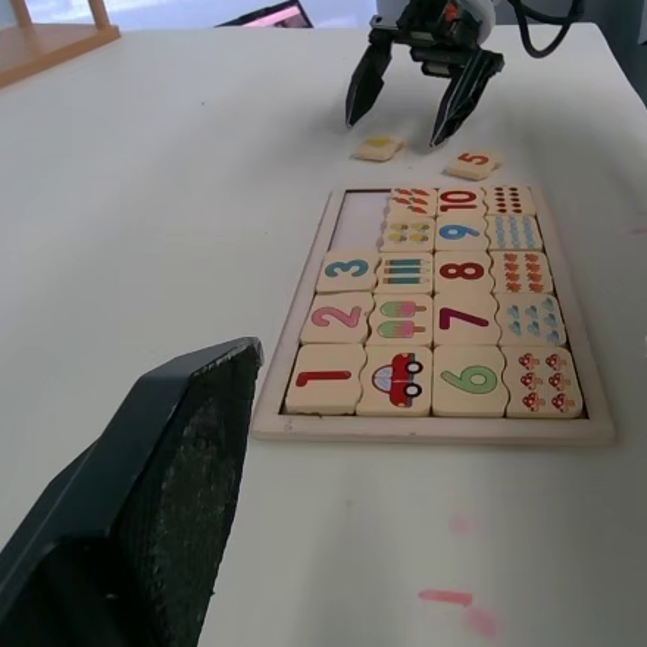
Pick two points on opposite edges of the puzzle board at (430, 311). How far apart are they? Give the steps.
True size ≈ 12.9 cm
Edges: (291, 309), (579, 315)
Size in pixels = √((579 - 291)² + (315 - 309)²) = 288 px
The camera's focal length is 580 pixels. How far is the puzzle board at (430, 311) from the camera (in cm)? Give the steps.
Distance = focal length × true size / size in pixels = 580 × 12.9 / 288 = 26.0 cm
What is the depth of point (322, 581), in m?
0.17
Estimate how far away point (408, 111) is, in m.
0.47
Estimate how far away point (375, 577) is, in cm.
16.7
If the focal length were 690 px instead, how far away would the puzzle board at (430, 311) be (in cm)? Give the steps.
Distance = focal length × true size / size in pixels = 690 × 12.9 / 288 = 30.9 cm
